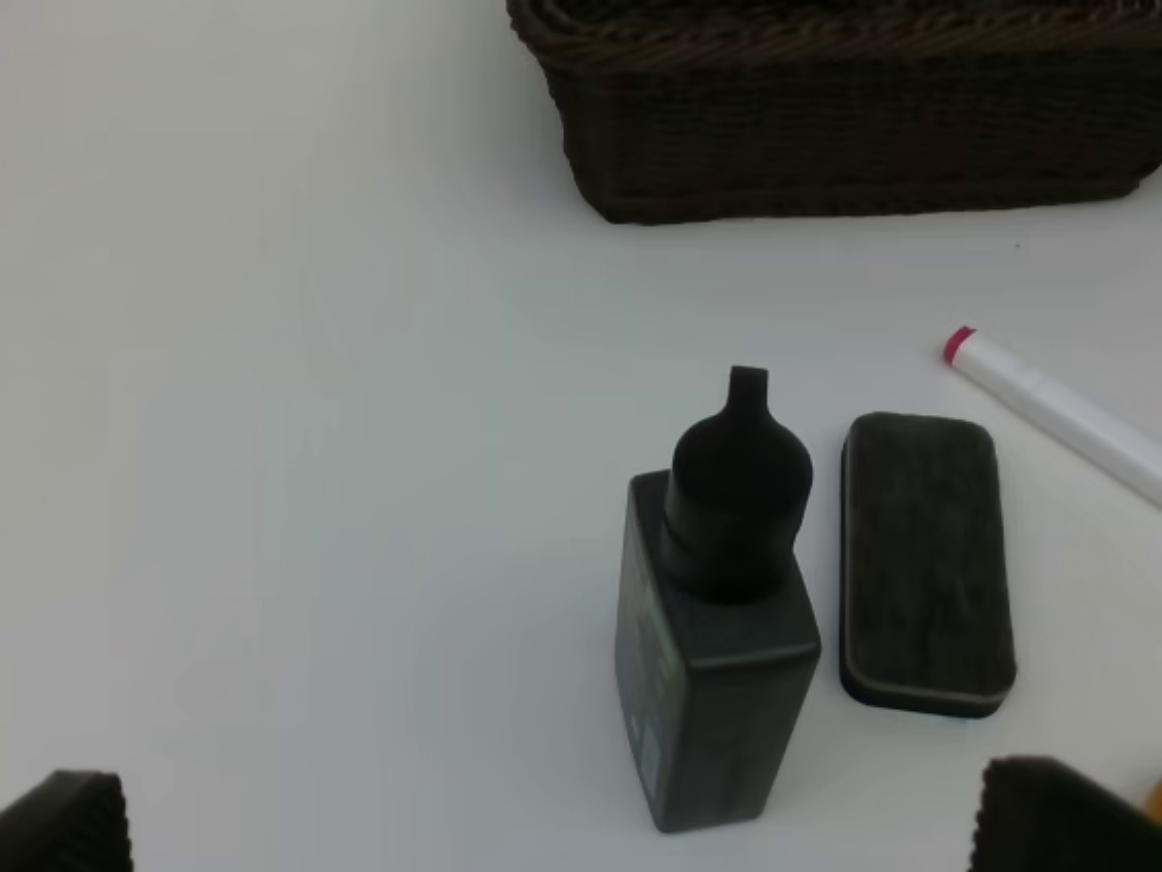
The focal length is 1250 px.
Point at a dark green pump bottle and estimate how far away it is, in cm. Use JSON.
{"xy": [720, 620], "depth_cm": 30.0}
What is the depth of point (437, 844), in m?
0.380
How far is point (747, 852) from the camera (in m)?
0.375
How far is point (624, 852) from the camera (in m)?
0.376
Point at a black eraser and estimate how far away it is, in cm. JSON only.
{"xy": [926, 562], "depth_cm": 40.8}
